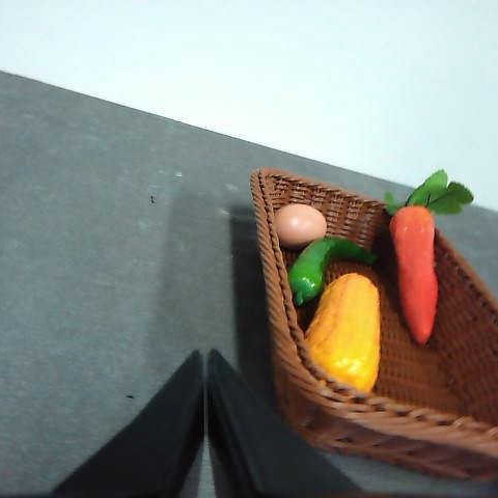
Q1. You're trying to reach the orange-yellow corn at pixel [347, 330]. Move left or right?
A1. right

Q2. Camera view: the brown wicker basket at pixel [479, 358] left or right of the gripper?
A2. right

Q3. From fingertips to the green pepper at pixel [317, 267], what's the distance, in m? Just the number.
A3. 0.266

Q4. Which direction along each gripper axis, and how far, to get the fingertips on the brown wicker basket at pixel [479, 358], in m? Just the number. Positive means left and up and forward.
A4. [-0.197, -0.123, 0.189]

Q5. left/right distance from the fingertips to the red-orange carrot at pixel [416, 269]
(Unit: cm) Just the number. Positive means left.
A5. -18.1

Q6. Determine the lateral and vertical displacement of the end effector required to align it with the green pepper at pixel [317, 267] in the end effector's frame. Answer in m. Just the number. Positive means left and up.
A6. [-0.088, -0.073]

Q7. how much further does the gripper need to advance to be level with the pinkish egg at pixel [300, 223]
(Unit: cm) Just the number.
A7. 30.8

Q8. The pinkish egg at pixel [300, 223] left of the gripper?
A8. no

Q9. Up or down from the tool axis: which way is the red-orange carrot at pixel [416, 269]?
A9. down

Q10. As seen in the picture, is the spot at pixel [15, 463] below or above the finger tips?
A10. below

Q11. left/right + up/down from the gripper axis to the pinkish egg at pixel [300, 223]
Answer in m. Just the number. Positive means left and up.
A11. [-0.085, -0.058]

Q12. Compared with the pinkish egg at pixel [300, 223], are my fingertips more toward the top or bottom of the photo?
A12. bottom

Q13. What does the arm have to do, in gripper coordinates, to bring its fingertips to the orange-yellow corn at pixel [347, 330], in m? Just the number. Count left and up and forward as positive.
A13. [-0.085, -0.076, 0.147]

